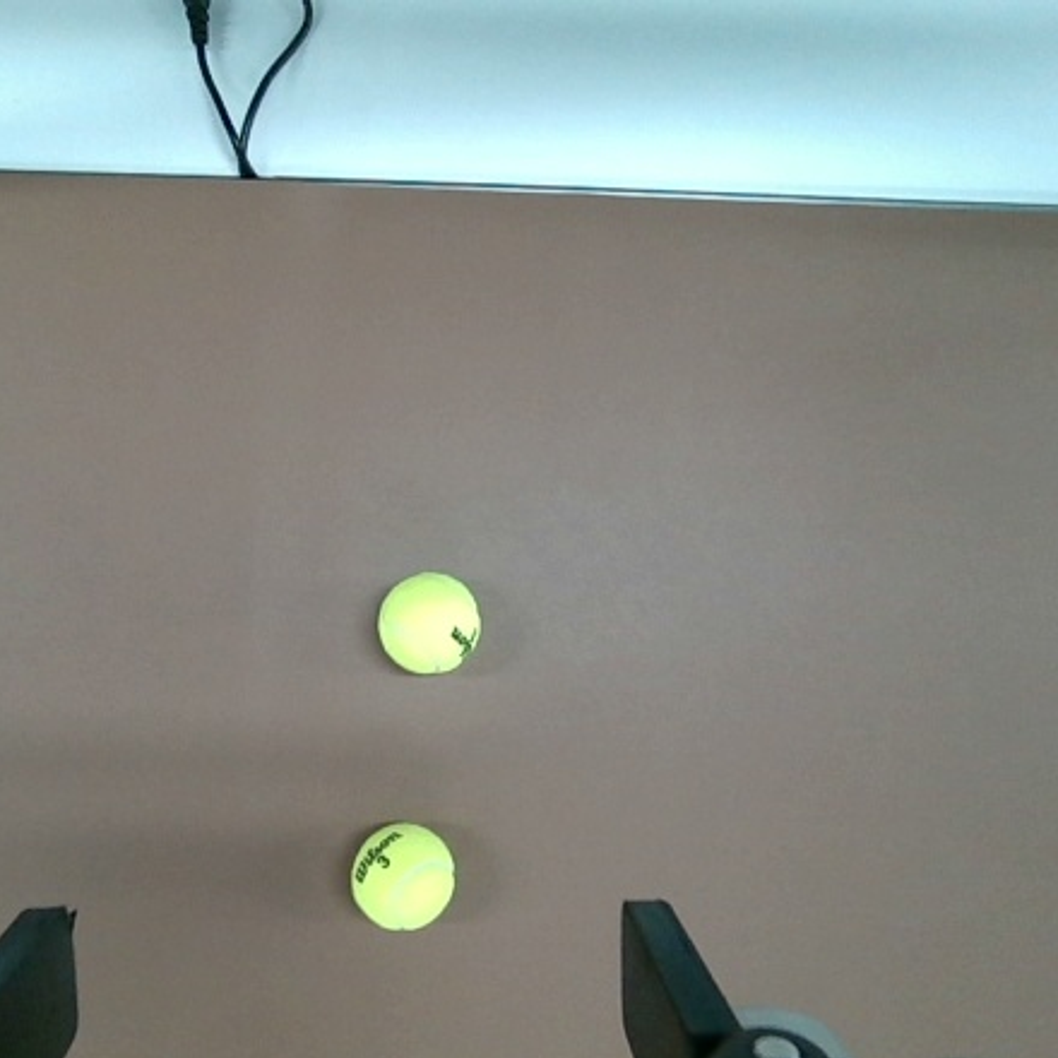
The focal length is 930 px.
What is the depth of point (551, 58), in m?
0.68
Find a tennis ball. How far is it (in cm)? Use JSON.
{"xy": [400, 876], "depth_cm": 58.6}
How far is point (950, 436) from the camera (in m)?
0.66
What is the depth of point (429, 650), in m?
0.60
